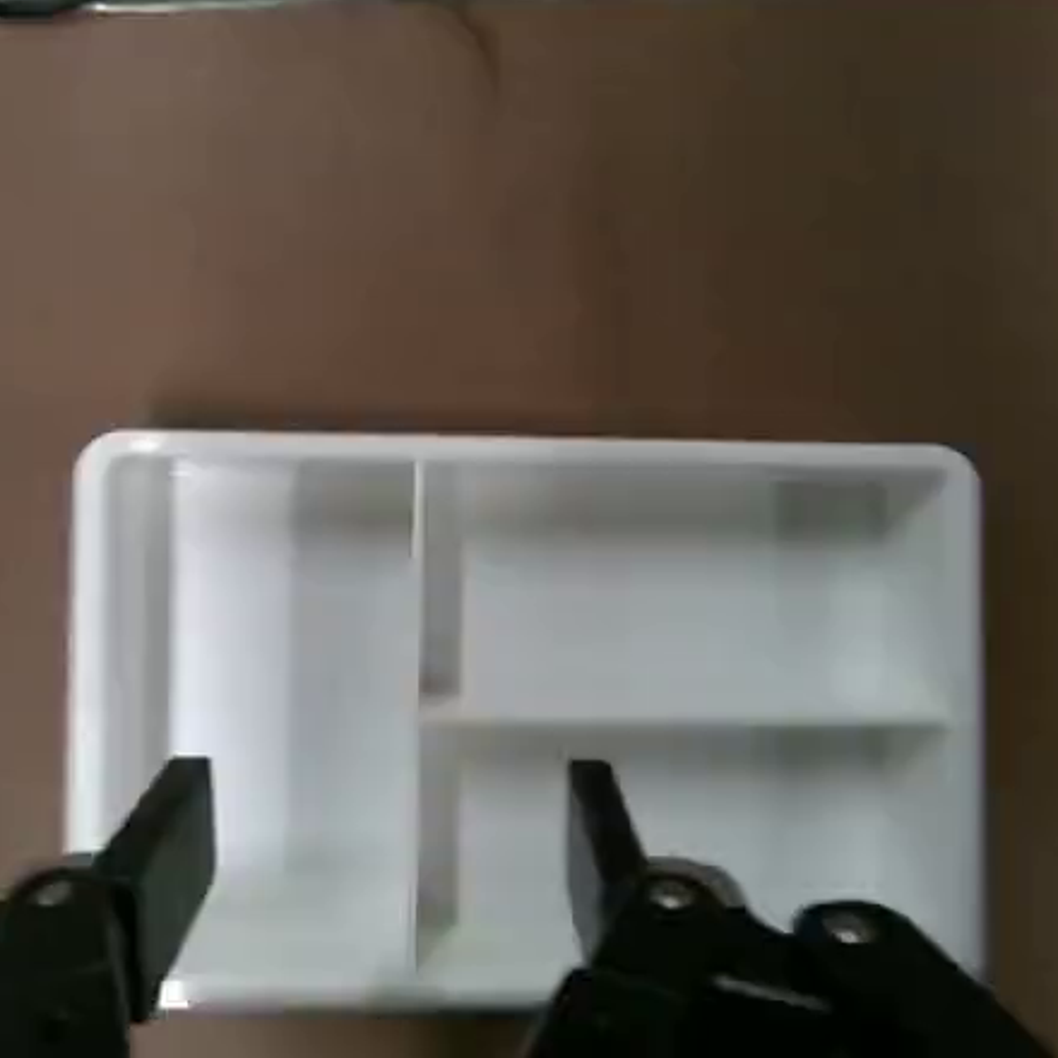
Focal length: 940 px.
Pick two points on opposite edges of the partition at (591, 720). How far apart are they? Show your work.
Physical size ≈ 23.6 cm
Edge pixels: (68, 720), (982, 720)
Size in pixels = 982 - 68 = 914 px
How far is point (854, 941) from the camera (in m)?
0.10
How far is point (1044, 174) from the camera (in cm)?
28.3
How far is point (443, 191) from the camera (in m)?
0.28
